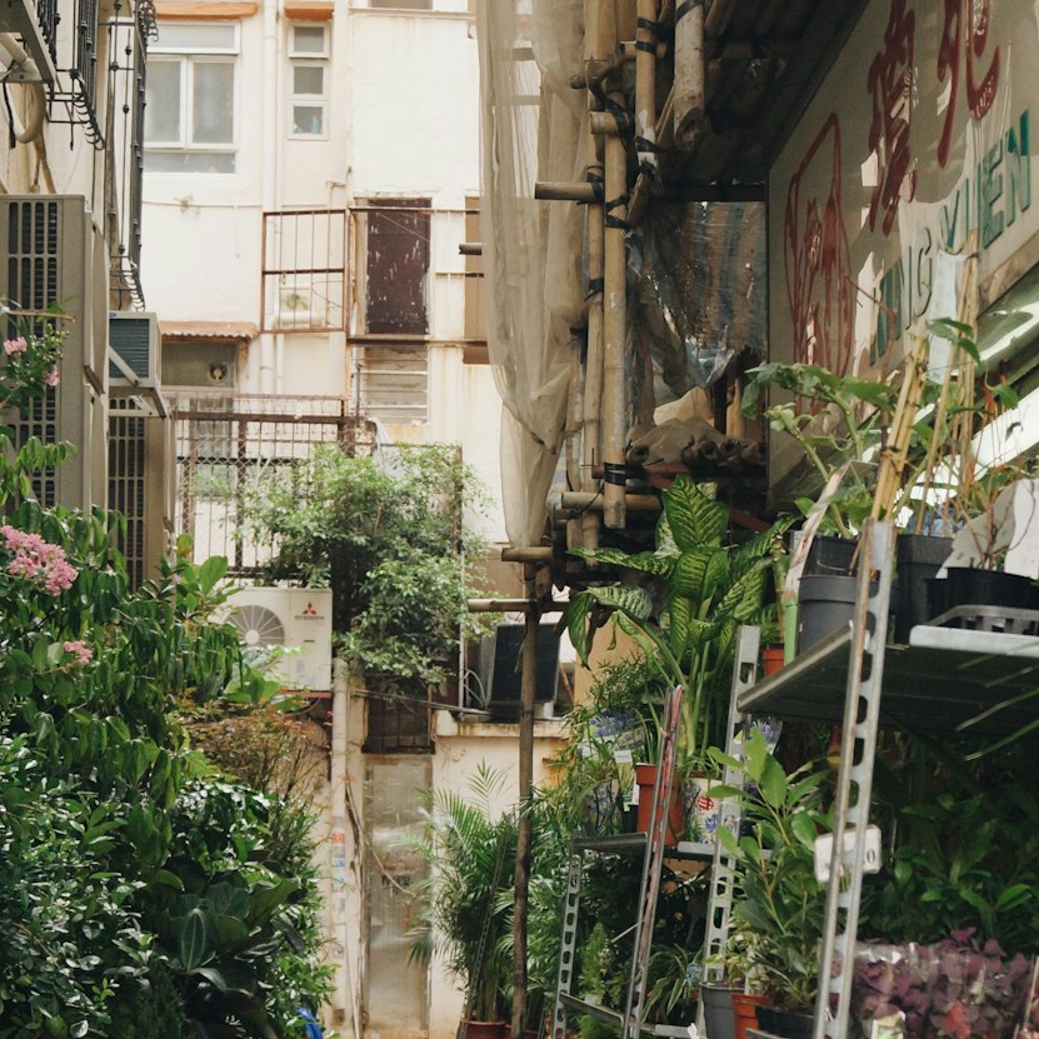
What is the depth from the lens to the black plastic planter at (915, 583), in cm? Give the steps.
Opposite edges: (918, 534), (904, 643)
Actual size across the line of sight: about 15.0 cm
Apparent size = sqrt((918 - 904)^2 + (643 - 534)^2) = 110 px
Focal length: about 1910 px
Depth = focal length * actual size / apparent size = 1910 * 15.0 / 110 = 260.5 cm
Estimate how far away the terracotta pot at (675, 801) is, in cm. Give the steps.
Opposite edges: (675, 769), (677, 842)
Actual size across the line of sight: about 18.6 cm
Apparent size = sqrt((677 - 675)^2 + (842 - 769)^2) = 73 px
Depth = focal length * actual size / apparent size = 1910 * 18.6 / 73 = 486.7 cm
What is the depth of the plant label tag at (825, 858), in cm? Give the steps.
Opposite edges: (812, 854), (881, 854)
Actual size across the line of sight: about 9.6 cm
Apparent size = 881 - 812 = 69 px
Depth = focal length * actual size / apparent size = 1910 * 9.6 / 69 = 265.7 cm
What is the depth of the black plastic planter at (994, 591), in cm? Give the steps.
Opposite edges: (947, 588), (1038, 588)
Actual size across the line of sight: about 12.3 cm
Apparent size = 1038 - 947 = 91 px
Depth = focal length * actual size / apparent size = 1910 * 12.3 / 91 = 258.2 cm
